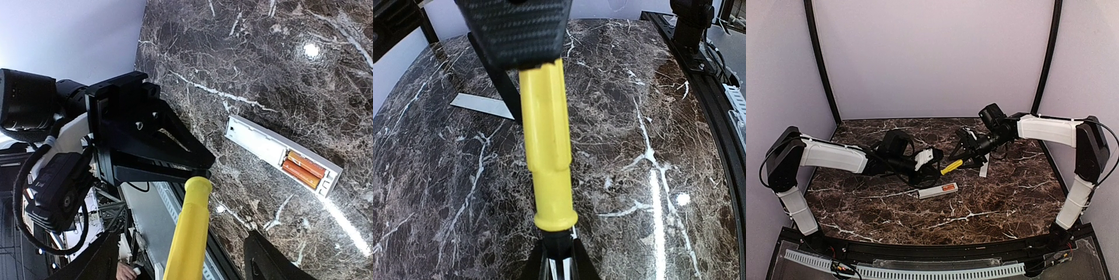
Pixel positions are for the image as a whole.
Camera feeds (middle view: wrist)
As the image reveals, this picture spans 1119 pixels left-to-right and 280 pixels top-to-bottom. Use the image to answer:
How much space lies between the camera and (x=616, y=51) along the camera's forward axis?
36.1cm

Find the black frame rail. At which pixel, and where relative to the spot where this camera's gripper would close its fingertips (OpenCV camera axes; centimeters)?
[722, 116], offset (27.3, -9.3, 15.3)

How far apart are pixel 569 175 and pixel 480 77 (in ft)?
1.15

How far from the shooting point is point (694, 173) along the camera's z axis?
0.21m

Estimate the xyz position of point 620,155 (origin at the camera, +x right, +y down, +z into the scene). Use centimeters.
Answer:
(8.0, 1.8, 23.6)

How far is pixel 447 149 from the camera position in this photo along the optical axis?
0.892 ft

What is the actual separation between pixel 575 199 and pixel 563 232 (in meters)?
0.14

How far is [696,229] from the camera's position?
17.0 centimetres

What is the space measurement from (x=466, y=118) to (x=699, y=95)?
393mm

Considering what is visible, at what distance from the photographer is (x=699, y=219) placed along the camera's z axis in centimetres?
17.6

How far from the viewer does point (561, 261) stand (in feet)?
0.26

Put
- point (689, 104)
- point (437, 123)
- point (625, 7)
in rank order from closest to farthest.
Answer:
point (689, 104)
point (437, 123)
point (625, 7)

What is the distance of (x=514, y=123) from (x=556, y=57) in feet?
0.82

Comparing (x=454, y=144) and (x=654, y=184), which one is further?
(x=454, y=144)

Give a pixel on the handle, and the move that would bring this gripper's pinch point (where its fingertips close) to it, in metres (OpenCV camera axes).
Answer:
(546,140), offset (-0.005, -0.054, -0.020)

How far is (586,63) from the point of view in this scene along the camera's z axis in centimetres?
34.5

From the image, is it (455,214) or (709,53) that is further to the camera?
(709,53)

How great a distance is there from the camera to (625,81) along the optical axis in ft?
1.01

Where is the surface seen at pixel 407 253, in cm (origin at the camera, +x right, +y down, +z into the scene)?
(-19.6, 15.0, 18.6)
